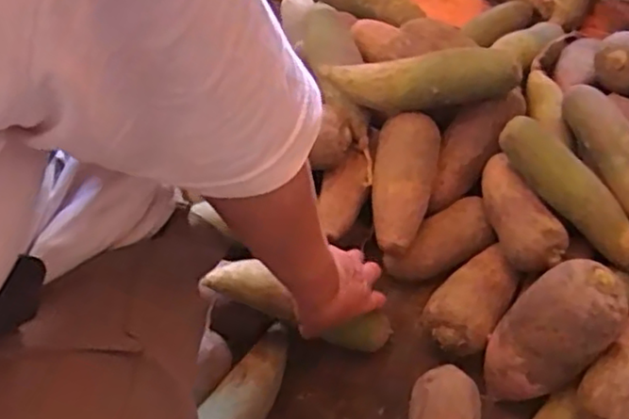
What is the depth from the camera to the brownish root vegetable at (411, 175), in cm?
72.1
